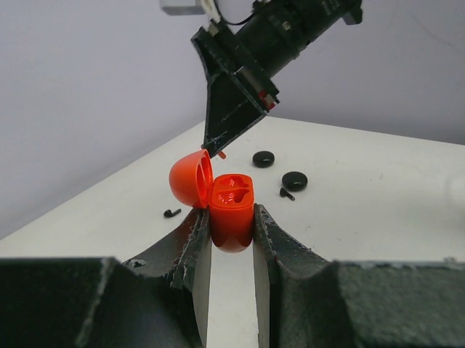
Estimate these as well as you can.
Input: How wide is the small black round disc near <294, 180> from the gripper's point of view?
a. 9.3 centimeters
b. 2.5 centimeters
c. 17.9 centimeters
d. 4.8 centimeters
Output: d
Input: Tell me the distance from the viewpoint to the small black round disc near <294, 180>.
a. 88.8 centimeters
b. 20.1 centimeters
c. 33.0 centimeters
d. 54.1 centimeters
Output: d
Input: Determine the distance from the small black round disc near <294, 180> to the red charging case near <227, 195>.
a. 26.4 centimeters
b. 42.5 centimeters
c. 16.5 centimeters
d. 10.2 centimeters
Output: b
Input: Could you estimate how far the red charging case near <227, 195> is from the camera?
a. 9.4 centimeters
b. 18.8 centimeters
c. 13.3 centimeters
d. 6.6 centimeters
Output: c
